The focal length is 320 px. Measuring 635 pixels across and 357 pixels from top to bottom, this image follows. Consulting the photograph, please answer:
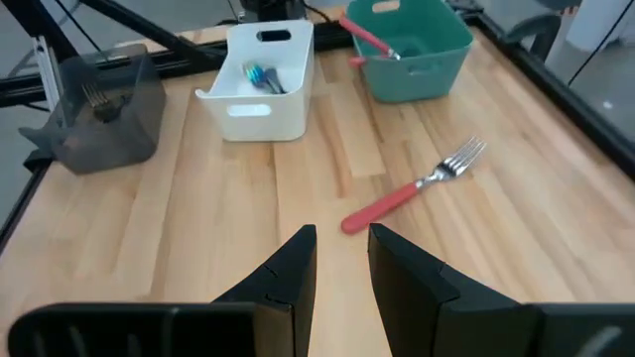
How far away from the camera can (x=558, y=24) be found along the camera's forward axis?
19.92 inches

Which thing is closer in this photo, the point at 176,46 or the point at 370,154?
the point at 370,154

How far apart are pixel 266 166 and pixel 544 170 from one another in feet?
1.095

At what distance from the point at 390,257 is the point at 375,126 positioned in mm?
384

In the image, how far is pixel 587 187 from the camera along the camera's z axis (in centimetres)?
34.7

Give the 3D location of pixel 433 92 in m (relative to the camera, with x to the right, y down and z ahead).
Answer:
(0.168, -0.125, 0.457)

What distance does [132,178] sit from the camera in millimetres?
435

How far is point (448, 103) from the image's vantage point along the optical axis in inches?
18.19

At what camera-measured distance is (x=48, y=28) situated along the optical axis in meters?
0.501

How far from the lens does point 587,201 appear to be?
0.337 metres

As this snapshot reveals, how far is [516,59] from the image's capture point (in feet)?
1.638

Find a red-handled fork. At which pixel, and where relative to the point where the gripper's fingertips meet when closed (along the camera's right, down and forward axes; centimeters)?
(412,188), offset (10.0, -0.8, 25.7)

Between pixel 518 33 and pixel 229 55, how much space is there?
1.506 feet

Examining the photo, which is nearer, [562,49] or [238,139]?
[238,139]

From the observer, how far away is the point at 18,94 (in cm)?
58.1

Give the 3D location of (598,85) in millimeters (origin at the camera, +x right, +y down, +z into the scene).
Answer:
(1514, -503, 1699)

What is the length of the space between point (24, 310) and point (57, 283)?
35 mm

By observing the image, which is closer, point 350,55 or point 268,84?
point 268,84
